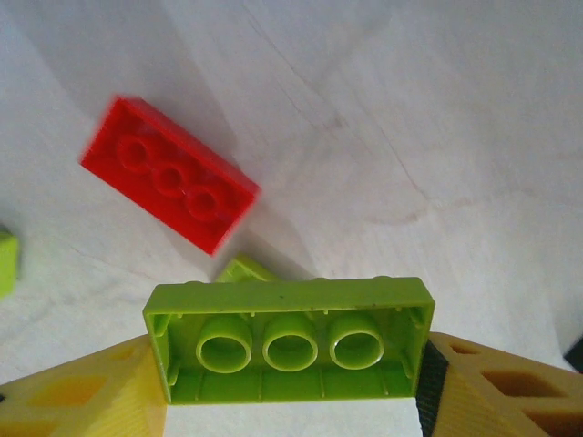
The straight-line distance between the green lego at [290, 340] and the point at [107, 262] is 0.125 meters.
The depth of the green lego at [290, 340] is 0.090 meters.
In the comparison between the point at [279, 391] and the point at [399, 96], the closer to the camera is the point at [279, 391].
